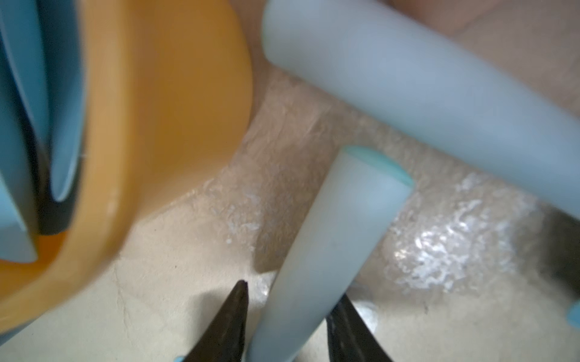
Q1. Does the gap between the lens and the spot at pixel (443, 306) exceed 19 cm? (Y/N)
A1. N

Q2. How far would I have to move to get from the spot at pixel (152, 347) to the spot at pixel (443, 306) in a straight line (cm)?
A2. 18.3 cm

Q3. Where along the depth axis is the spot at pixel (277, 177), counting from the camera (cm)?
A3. 9.2 cm

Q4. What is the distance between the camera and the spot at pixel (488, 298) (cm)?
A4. 8.2 cm

